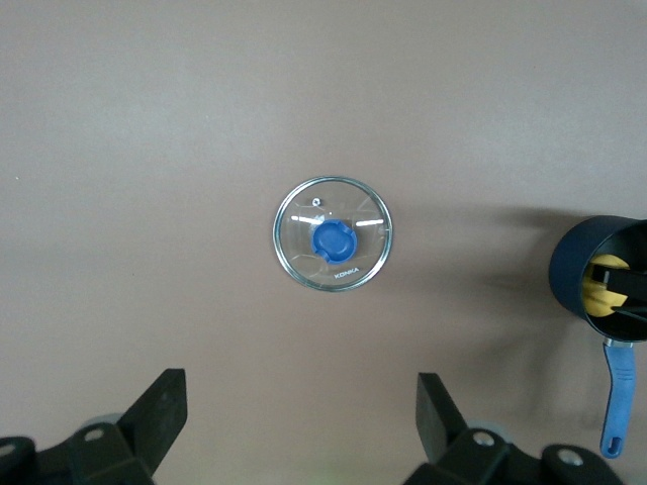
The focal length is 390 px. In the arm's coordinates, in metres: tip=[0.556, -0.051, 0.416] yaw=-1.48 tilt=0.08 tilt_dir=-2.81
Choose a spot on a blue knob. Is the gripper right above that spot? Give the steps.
Blue knob: pixel (334, 237)
Where the gripper would land: (313, 247)
Error right in the image ≈ 0.027 m
Error up in the image ≈ 0.013 m
Image right, in the arm's axes = (cos(yaw), sin(yaw)) = (cos(-1.48), sin(-1.48)) = (0.091, -0.996)
Image up, in the arm's axes = (-sin(yaw), cos(yaw)) = (0.996, 0.091)
Move = error right × image right + error up × image up = 0.027 × (0.091, -0.996) + 0.013 × (0.996, 0.091) = (0.015, -0.026) m
Goal = tip + move = (0.556, -0.051) + (0.015, -0.026) = (0.571, -0.077) m
Length of the move = √(0.015² + (-0.026)²) = 0.030 m
Lined up (within 0.02 m)? 0.030 ≥ 0.02, so no
